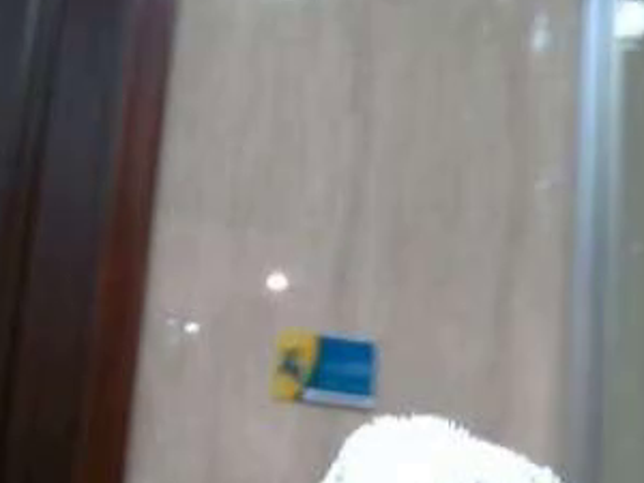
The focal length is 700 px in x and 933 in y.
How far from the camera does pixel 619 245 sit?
81.3cm

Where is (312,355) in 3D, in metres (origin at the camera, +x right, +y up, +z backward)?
(-0.011, -0.100, -0.815)

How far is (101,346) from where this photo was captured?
2.603 feet

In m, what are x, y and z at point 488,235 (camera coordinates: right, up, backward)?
(0.204, 0.006, -0.848)

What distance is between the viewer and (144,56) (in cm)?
85.2

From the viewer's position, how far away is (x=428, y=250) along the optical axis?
842mm

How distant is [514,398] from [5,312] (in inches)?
25.65

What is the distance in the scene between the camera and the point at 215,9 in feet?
2.890

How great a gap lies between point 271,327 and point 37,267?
13.17 inches

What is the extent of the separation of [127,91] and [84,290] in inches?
8.34

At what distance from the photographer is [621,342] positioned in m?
0.787

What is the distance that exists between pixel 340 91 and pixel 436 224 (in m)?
0.172

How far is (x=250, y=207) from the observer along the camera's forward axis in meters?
0.843

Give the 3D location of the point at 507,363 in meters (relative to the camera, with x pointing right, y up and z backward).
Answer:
(0.222, -0.110, -0.821)

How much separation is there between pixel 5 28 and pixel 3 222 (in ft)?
0.668

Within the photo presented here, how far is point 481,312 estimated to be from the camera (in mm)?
831

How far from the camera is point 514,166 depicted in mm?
864

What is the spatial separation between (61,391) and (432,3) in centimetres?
60.4
